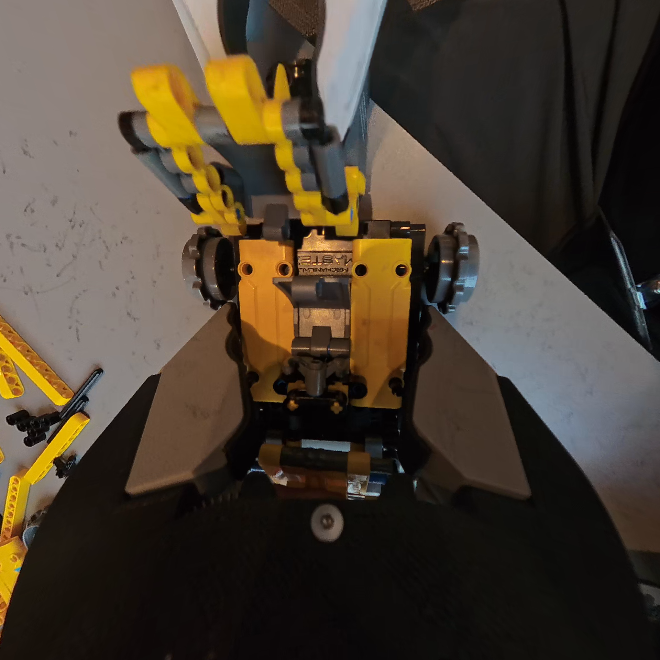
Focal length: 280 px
I want to know how far the surface at column 165, row 199 is from the camera.
A. 28 cm B. 15 cm
=> B. 15 cm
How far from the camera would you say the surface at column 509, row 365 is?
A. 15 cm B. 9 cm
=> A. 15 cm
dist the surface at column 60, row 475 to the surface at column 534, row 313?
A. 32 cm B. 66 cm C. 15 cm D. 138 cm
=> A. 32 cm
Tell me the distance between the camera and the surface at column 60, row 475.
A. 36 cm B. 19 cm
=> B. 19 cm
What depth does the camera see the surface at column 351, row 218 at?
A. 10 cm B. 5 cm
=> A. 10 cm
Order the surface at column 342, row 486 and the surface at column 121, row 299 by distance to the camera: which is closest?
A. the surface at column 342, row 486 B. the surface at column 121, row 299
=> A. the surface at column 342, row 486
Give the 3D distance separating the surface at column 121, row 299 and the surface at column 351, row 218.
A. 15 cm B. 6 cm C. 9 cm
=> A. 15 cm
Give me the range from the camera to the surface at column 534, row 313.
A. 15 cm B. 7 cm
=> A. 15 cm
